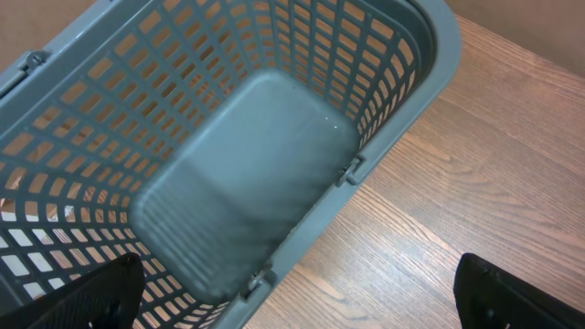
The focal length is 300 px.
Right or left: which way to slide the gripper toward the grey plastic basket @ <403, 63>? Right for the grey plastic basket @ <403, 63>.
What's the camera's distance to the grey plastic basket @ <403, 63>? It's about 28.0 centimeters away.
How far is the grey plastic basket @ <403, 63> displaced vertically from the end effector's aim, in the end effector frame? Just 3.6 centimeters up.
